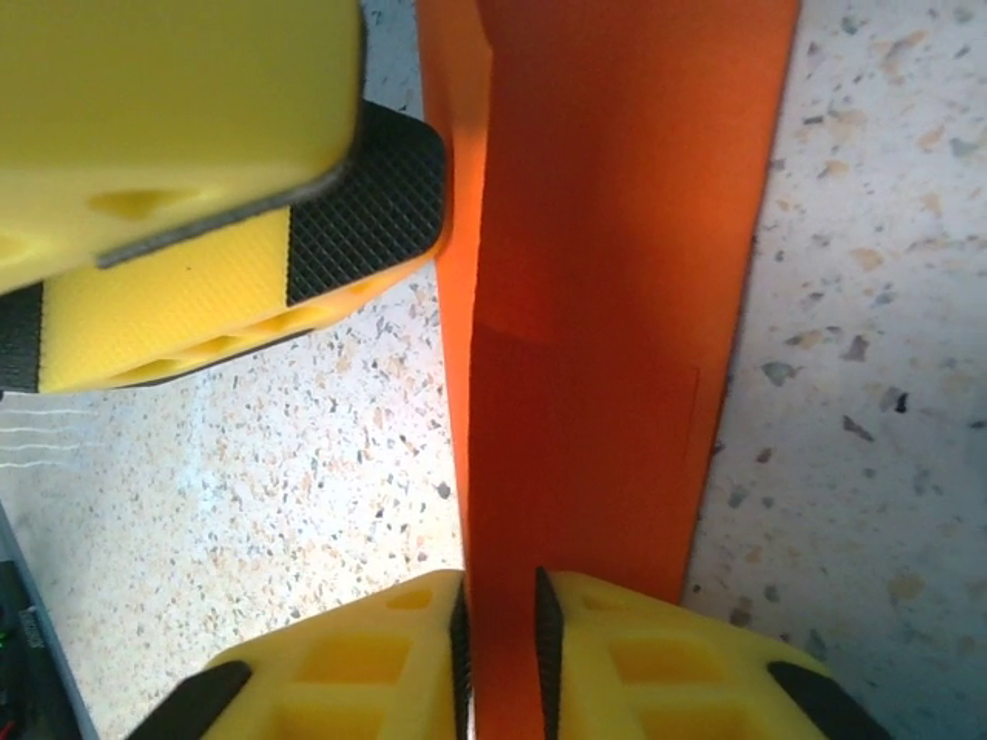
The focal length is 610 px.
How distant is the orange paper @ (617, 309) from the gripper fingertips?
Close to 4.7 centimeters.

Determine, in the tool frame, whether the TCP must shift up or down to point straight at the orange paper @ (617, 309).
Shift up.

